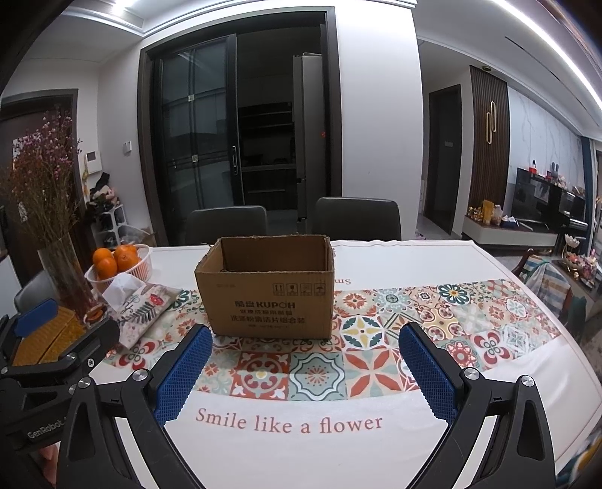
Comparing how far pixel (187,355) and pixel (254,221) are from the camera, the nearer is pixel (187,355).
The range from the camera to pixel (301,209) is 73.7 inches.
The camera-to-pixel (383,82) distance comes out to 45.4 inches.
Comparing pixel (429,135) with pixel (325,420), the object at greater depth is pixel (429,135).
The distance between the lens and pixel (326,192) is 69.1 inches.
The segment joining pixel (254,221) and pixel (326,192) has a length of 40.3 inches.
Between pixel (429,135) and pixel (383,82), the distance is 96.4 inches.
